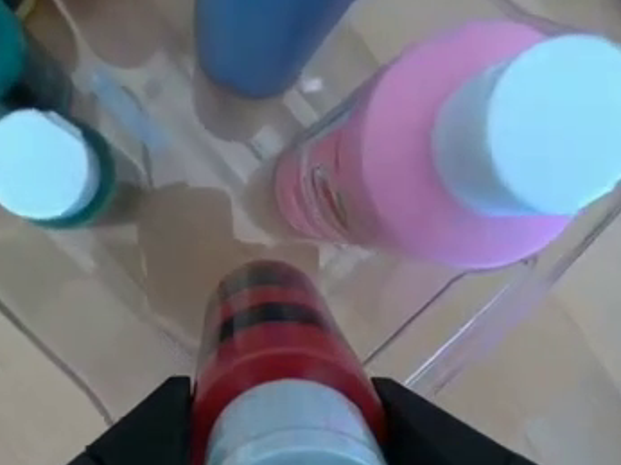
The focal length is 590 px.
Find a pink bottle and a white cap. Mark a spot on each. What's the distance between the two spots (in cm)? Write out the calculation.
Pink bottle: pixel (494, 131), depth ≈ 9.1 cm
White cap: pixel (546, 122), depth ≈ 8.9 cm
Gap in the image plane ≈ 0.7 cm
Depth gap = 9.1 - 8.9 = 0.2 cm
Straight-line distance = sqrt(gap in the image plane^2 + depth gap^2) = sqrt(0.7^2 + 0.2^2) = 0.7 cm
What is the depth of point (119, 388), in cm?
26.1
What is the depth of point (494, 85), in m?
0.09
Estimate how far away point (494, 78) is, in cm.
9.3
